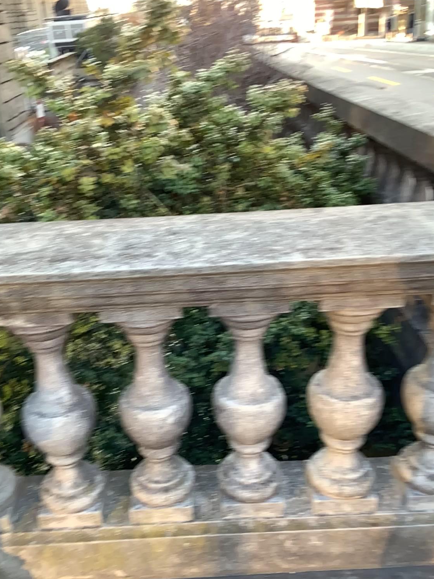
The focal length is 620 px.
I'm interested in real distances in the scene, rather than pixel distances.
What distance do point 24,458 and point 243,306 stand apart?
114 centimetres

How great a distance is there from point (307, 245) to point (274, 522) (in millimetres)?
885

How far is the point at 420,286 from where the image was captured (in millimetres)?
1440

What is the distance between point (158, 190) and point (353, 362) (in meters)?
1.16

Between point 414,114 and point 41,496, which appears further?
point 414,114

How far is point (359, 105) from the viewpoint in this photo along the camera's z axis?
359 centimetres

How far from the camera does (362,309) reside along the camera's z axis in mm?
1519

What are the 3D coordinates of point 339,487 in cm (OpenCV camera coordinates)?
(36, 58, 180)

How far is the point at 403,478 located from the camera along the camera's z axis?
1.81 meters

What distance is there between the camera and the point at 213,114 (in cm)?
284

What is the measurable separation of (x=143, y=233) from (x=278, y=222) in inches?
12.7

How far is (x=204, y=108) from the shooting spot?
2.85 meters

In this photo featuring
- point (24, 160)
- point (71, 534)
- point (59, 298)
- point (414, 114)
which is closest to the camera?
point (59, 298)

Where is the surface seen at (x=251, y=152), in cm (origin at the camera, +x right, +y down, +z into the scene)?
(16, -64, 289)

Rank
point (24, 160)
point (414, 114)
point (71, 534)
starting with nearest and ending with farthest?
point (71, 534)
point (24, 160)
point (414, 114)

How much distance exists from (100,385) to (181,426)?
0.94 metres

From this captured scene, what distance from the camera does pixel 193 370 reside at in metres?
2.60

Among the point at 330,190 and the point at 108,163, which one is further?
the point at 330,190

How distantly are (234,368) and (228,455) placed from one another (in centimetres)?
34

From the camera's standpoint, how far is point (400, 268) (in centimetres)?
136

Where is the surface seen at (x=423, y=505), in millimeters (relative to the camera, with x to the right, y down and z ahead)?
(604, 630, 1799)

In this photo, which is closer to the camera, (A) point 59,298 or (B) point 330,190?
(A) point 59,298

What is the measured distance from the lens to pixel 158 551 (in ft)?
5.99
